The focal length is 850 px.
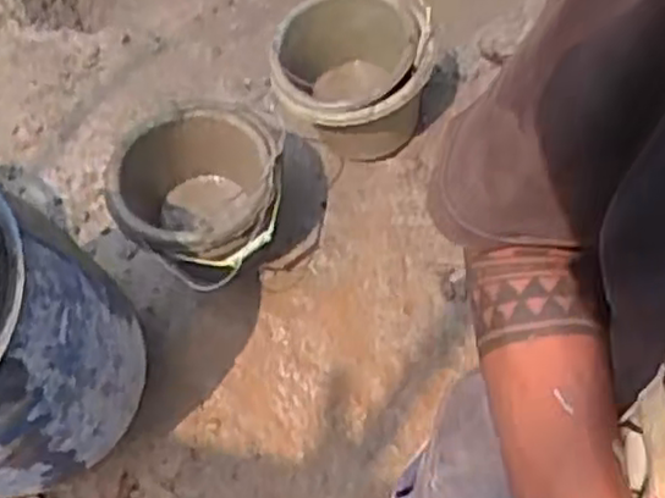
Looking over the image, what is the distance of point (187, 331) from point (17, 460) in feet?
1.722

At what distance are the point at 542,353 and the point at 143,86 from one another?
1450mm

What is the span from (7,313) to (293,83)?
0.675 m

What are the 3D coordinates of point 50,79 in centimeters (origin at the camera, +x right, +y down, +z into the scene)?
(-57.9, -34.8, 173.4)

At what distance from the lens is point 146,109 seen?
171.6 cm

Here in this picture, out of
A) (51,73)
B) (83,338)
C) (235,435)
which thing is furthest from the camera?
(51,73)

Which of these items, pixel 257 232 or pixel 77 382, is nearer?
pixel 77 382

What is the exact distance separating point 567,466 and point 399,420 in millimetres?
1089

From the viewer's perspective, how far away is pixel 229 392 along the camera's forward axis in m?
1.429

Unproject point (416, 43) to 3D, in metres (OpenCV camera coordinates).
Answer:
(0.142, -0.350, 1.458)

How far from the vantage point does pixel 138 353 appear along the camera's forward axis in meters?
1.267

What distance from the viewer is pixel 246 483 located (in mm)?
1411

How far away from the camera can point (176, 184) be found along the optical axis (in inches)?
58.05

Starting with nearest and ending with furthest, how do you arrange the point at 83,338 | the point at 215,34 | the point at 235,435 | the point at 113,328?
the point at 83,338
the point at 113,328
the point at 235,435
the point at 215,34

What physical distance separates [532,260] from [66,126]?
142.0 centimetres

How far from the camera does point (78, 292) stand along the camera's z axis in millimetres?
1042

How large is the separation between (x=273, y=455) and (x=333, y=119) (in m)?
0.568

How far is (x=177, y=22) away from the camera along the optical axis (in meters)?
2.074

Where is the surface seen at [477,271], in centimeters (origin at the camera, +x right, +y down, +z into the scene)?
(7.5, 1.2, 44.4)

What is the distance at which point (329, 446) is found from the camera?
1.430 meters

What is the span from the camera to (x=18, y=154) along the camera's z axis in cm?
165.2

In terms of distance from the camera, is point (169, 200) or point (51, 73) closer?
point (169, 200)

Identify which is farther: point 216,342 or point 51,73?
point 51,73
